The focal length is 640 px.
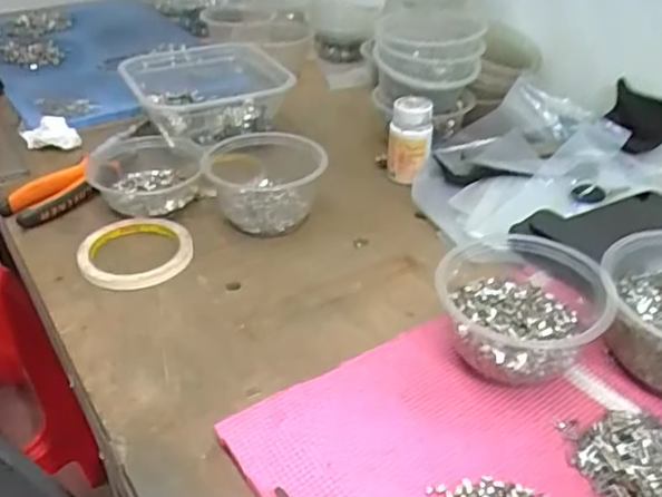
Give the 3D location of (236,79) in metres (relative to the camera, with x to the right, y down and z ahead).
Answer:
(-0.123, -0.220, 0.831)

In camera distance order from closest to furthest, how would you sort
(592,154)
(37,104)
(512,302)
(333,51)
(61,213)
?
1. (512,302)
2. (61,213)
3. (592,154)
4. (37,104)
5. (333,51)

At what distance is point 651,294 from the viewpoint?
0.46 m

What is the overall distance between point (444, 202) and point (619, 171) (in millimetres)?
194

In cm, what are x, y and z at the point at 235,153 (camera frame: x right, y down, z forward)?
(-10.1, -10.1, 67.6)

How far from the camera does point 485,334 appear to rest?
0.42 m

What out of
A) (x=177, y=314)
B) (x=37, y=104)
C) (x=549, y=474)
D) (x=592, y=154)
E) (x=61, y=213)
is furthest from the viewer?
(x=37, y=104)

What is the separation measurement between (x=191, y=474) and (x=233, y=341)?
0.11 metres

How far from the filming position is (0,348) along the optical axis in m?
0.95

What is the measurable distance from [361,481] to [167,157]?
0.42 meters

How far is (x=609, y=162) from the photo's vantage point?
2.214 ft

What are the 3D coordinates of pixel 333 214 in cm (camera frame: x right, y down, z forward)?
(0.3, -3.4, 64.0)

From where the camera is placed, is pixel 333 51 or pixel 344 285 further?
pixel 333 51

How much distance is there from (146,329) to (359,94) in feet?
1.65

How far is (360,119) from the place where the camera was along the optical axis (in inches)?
32.82

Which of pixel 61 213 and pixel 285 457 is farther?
pixel 61 213

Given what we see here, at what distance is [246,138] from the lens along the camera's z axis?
2.112ft

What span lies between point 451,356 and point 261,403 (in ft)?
0.46

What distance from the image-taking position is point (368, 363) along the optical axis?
1.491 feet

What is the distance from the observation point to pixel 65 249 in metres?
0.57

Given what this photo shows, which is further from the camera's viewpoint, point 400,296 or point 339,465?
point 400,296

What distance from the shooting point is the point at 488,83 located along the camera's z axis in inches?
28.15

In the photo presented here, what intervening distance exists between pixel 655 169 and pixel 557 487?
41.4 centimetres
